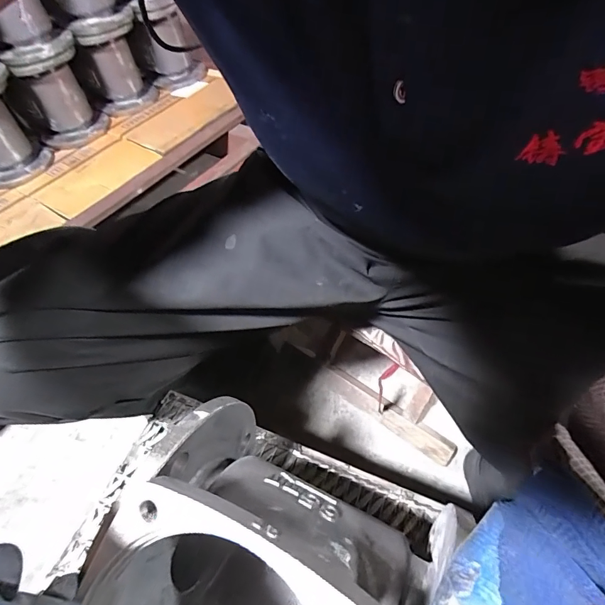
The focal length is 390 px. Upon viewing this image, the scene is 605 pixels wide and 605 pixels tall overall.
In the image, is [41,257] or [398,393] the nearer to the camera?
[41,257]

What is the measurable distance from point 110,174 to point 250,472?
2.973ft

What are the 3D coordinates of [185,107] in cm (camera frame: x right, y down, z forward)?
(-33.4, -55.4, 110.4)

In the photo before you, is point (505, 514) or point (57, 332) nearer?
point (505, 514)

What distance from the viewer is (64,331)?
1.001ft

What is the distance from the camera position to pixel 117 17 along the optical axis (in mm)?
954

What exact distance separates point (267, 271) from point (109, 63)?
3.357 feet

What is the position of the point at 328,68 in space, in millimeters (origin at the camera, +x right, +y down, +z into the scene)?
(12, -108, 179)

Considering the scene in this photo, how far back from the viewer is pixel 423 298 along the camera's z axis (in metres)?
0.35

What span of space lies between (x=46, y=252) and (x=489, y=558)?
36.6 cm

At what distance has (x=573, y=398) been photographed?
0.899ft

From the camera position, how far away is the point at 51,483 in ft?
2.05

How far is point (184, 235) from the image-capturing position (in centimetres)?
35.0

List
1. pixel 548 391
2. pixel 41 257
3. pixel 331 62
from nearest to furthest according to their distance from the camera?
pixel 331 62, pixel 548 391, pixel 41 257

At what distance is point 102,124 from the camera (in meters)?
1.05

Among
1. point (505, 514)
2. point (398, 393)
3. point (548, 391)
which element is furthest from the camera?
point (398, 393)

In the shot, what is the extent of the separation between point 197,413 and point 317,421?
394 mm

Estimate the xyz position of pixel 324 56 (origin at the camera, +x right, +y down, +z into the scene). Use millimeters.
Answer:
(10, -112, 176)

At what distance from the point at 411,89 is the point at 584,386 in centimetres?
23.2

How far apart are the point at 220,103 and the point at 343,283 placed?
37.86 inches

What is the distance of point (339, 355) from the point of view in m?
0.70

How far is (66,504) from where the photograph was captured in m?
0.61

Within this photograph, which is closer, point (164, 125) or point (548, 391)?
point (548, 391)
